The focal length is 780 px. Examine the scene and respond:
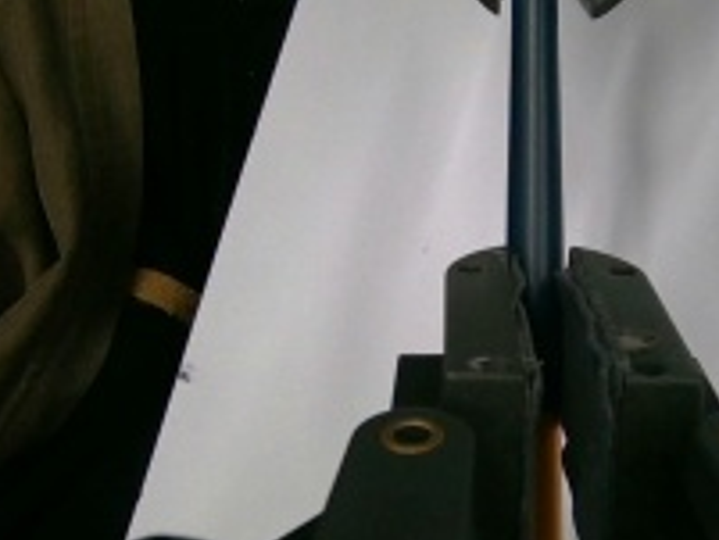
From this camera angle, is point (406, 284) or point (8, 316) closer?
point (406, 284)

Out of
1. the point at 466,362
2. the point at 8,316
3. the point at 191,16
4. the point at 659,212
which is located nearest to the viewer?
the point at 466,362

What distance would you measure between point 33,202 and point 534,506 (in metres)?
0.233

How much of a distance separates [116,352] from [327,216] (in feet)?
0.448

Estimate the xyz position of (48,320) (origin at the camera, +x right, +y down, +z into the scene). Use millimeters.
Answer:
(-98, 16, 264)

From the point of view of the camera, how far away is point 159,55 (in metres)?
0.309

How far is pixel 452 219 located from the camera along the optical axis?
17.3 cm

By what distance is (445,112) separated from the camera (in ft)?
0.588

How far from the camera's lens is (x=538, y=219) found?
10.3cm

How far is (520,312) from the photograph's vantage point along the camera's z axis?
8.8cm

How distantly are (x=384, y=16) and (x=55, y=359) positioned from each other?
0.532ft

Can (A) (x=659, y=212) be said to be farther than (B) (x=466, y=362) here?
Yes

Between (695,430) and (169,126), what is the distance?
263 mm

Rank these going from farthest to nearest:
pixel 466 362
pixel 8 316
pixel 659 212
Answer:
pixel 8 316, pixel 659 212, pixel 466 362

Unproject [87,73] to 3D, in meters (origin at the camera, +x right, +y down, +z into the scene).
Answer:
(-0.094, -0.069, 0.286)

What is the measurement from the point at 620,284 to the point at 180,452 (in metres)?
0.111

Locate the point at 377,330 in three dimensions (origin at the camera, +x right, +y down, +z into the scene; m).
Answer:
(0.004, 0.013, 0.170)

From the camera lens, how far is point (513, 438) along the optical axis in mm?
76

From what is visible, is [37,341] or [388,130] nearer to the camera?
[388,130]

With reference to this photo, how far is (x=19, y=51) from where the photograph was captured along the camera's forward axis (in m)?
0.278

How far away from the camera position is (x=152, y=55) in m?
0.308

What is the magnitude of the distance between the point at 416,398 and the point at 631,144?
4.45 inches

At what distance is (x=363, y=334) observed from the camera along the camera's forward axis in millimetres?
171
